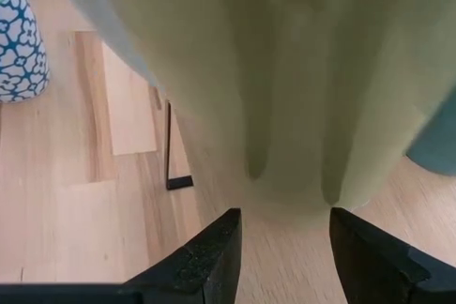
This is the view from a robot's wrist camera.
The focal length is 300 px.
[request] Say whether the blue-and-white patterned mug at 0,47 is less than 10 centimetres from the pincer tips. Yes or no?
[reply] no
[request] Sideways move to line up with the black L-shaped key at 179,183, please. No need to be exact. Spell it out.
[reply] left by nine centimetres
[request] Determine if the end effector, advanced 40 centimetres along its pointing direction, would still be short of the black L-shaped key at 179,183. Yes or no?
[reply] no
